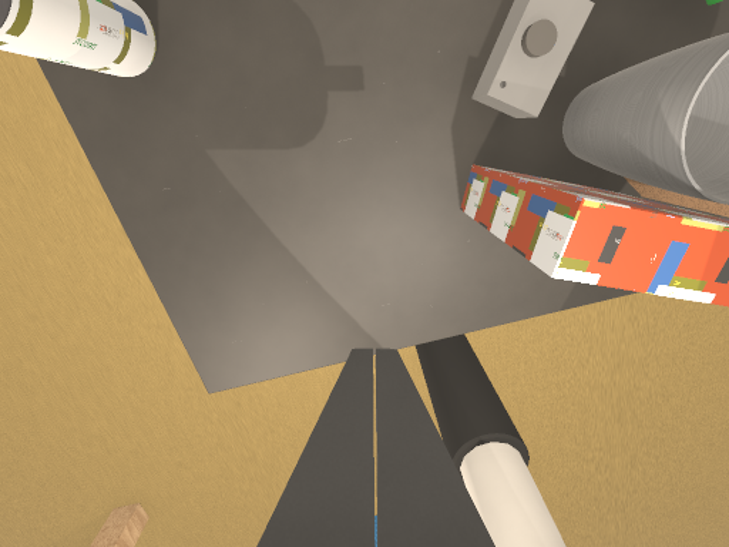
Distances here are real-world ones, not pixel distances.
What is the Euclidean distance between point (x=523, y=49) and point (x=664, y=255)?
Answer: 16.7 centimetres
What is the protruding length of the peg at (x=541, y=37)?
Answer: 0.7 centimetres
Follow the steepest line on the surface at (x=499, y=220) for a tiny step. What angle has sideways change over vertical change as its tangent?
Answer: 0 degrees
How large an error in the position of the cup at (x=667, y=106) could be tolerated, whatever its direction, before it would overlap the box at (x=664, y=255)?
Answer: 0.8 centimetres
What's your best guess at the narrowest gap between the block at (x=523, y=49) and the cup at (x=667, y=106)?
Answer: 3.0 centimetres
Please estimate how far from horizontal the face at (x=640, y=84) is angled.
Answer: 86 degrees
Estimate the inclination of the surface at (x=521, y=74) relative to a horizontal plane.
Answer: 0 degrees
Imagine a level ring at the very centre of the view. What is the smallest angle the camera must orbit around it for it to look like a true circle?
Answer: 22 degrees
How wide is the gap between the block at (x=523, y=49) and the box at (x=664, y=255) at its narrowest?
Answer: 4.2 centimetres
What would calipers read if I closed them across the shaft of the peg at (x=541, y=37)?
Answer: 2.1 centimetres
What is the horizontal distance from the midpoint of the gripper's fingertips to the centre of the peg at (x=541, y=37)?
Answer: 17.5 centimetres
